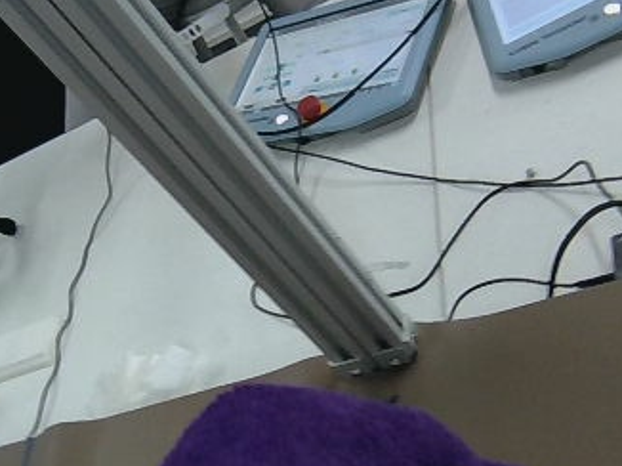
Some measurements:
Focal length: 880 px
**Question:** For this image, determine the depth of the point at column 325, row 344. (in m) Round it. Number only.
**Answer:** 0.67

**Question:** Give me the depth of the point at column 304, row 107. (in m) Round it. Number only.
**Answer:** 1.08

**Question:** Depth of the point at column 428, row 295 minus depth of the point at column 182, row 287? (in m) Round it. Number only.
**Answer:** -0.21

